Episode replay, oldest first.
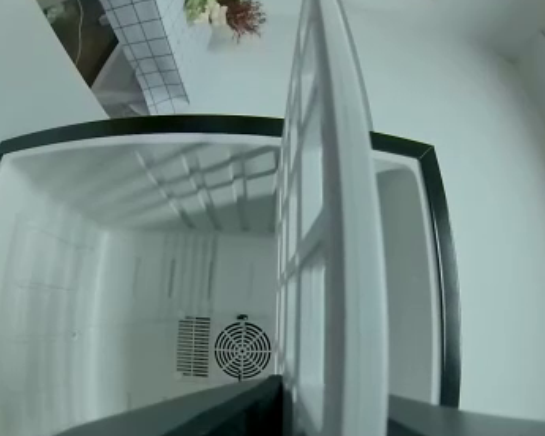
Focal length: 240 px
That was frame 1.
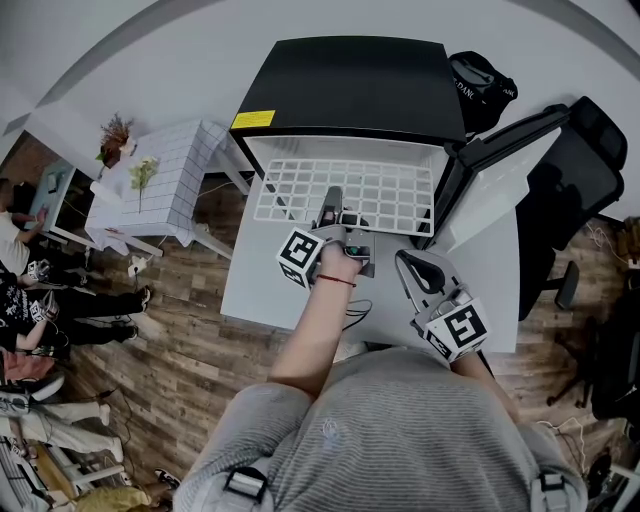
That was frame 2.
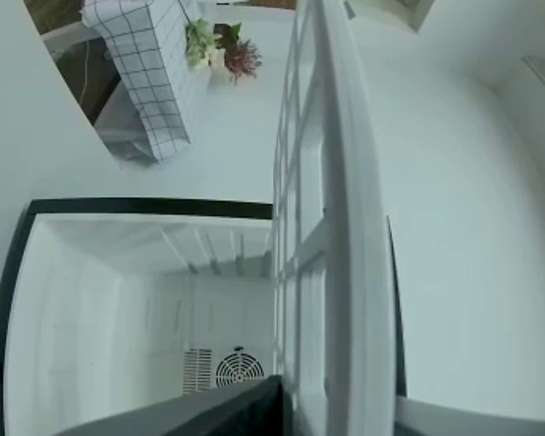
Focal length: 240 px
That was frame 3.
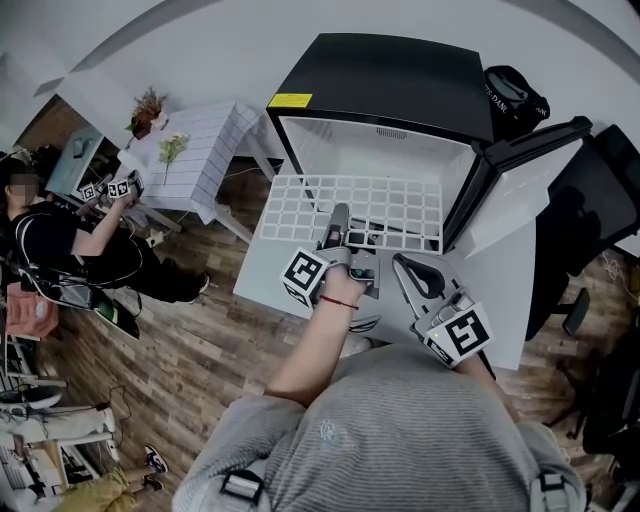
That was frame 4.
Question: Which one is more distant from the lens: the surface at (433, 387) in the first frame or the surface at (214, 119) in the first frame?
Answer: My answer is the surface at (214, 119) in the first frame.

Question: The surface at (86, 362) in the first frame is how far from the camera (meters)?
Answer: Roughly 0.282 m from the viewpoint.

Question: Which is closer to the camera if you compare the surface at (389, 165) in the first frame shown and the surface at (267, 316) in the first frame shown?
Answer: the surface at (389, 165) in the first frame shown

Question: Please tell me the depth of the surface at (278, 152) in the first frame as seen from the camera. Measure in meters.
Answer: Estimated at 0.200 m.

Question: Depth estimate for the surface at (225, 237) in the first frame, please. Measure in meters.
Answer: It's roughly 0.372 m from the lens.

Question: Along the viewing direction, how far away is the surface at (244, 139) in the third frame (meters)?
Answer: The camera is 1.152 m from the surface at (244, 139) in the third frame.

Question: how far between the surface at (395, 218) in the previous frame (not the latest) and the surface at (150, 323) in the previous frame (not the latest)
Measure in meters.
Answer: Best guess: 0.928 m.

